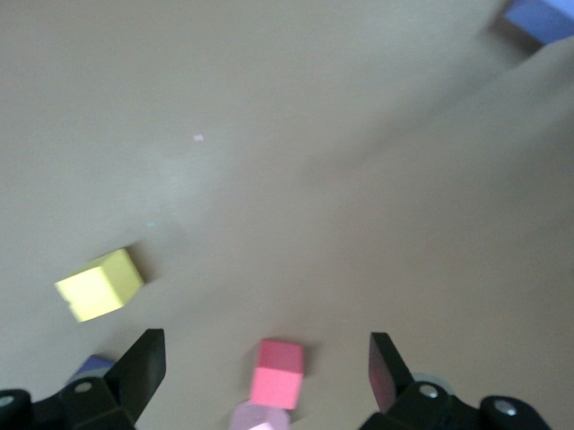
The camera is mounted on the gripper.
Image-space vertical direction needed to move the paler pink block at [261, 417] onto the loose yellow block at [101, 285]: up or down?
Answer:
up
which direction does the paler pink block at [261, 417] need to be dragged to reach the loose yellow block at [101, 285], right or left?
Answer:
left
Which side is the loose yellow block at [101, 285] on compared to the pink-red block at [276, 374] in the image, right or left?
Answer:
left
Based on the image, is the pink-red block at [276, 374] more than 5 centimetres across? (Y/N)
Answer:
Y
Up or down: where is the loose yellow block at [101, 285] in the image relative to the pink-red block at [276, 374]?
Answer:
up
